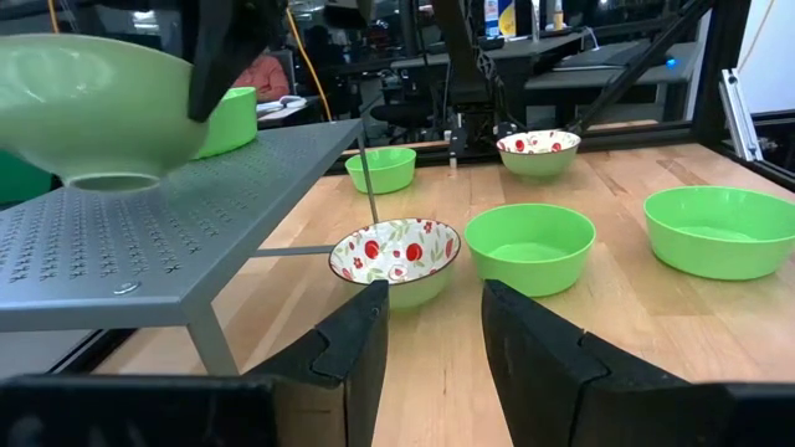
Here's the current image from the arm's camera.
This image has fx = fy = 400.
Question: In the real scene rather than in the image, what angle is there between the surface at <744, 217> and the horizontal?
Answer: about 79°

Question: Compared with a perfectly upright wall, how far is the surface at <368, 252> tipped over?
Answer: about 28°

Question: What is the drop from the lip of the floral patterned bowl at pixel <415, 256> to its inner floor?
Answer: about 0.045 m

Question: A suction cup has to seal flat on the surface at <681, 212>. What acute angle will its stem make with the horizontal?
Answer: about 14°

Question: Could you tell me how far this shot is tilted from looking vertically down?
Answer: about 65°

